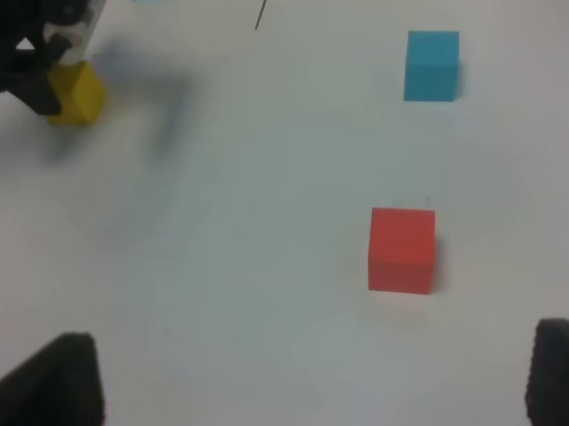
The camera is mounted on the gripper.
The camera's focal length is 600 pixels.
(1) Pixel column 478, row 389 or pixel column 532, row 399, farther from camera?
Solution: pixel column 478, row 389
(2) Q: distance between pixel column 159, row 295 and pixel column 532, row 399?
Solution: 32.4 cm
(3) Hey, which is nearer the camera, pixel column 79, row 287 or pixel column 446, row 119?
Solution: pixel column 79, row 287
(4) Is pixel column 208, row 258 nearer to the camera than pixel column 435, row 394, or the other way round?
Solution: pixel column 435, row 394
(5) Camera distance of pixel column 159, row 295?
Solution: 41.3 cm
